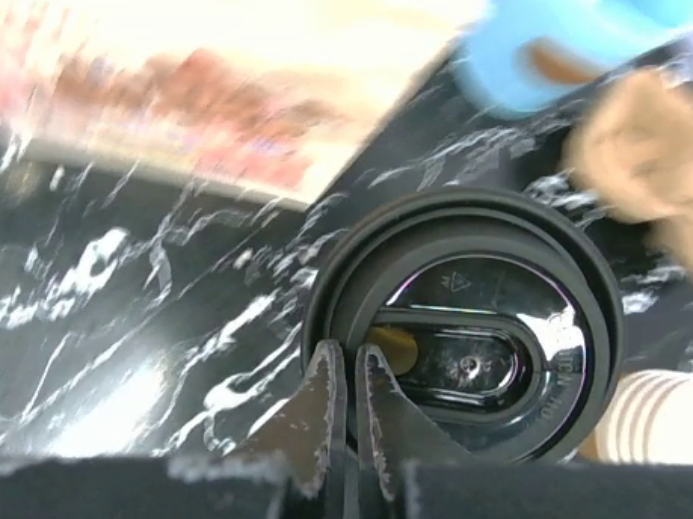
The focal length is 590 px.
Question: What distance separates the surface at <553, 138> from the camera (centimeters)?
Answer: I'd estimate 51.0 centimeters.

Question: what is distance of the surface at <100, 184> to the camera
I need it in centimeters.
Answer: The surface at <100, 184> sits about 41.2 centimeters away.

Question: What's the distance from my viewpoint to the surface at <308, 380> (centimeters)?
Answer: Roughly 11.3 centimeters from the viewpoint.

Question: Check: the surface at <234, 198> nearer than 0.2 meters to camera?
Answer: No

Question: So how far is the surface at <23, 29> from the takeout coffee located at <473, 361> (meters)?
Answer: The distance is about 0.203 meters.

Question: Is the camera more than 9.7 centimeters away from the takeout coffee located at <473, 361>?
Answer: Yes

